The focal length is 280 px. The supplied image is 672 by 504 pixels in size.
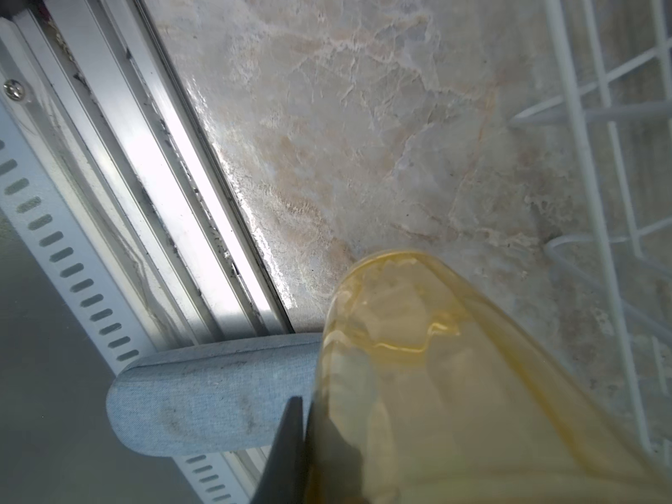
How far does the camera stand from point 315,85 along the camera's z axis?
0.502 feet

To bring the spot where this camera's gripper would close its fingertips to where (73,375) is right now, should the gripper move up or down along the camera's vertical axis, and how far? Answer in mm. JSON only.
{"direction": "down", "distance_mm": 35}

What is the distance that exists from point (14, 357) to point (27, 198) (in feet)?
0.379

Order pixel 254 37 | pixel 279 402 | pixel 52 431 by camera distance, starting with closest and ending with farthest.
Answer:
1. pixel 254 37
2. pixel 279 402
3. pixel 52 431

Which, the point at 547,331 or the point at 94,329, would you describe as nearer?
the point at 94,329

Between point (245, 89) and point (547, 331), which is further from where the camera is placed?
point (547, 331)

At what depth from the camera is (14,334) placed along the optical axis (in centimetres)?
17.8

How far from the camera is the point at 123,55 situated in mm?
143

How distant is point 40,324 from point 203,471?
161 millimetres

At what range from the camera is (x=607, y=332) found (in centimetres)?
20.9

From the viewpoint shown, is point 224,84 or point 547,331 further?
point 547,331

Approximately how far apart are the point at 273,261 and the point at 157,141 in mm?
94

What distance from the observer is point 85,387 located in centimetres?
19.3

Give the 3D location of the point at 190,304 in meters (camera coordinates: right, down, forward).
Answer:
(-0.099, 0.033, 0.183)

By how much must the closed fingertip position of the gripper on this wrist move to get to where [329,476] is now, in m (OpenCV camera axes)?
(0.009, -0.004, -0.032)

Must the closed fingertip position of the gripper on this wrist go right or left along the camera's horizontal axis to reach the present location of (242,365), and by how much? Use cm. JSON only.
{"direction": "left", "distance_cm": 4.5}

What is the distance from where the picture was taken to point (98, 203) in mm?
159

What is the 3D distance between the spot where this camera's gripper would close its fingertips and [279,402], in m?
0.083

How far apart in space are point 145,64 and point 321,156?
0.106 metres

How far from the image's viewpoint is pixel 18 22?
13.3 cm

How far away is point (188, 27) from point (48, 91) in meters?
0.087

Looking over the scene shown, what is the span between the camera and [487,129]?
16.6 centimetres

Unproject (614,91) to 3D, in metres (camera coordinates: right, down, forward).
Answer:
(0.146, -0.080, 0.165)

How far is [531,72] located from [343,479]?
0.195 m

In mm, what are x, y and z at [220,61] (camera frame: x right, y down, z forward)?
(-63, -96, 146)

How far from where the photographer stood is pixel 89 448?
208 mm

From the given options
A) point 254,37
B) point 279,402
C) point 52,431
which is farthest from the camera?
point 52,431
